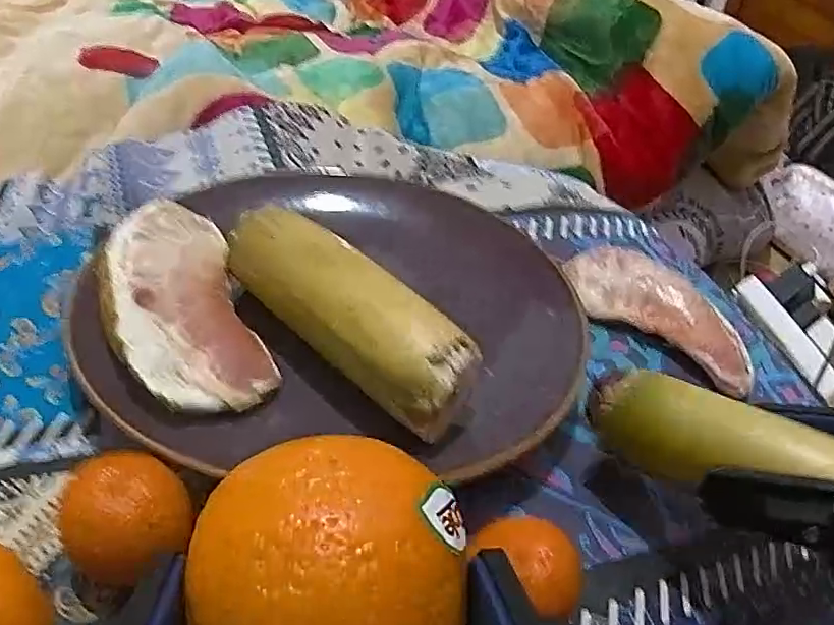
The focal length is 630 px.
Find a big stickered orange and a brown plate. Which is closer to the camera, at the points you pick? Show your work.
Big stickered orange: pixel (327, 554), depth: about 9.6 cm
Brown plate: pixel (451, 250), depth: about 27.1 cm
Depths: 9.6 < 27.1
Answer: big stickered orange
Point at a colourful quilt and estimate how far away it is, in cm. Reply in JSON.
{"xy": [615, 84], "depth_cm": 59.6}
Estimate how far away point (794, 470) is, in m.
0.140
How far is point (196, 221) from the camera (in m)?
0.257
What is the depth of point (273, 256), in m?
0.217
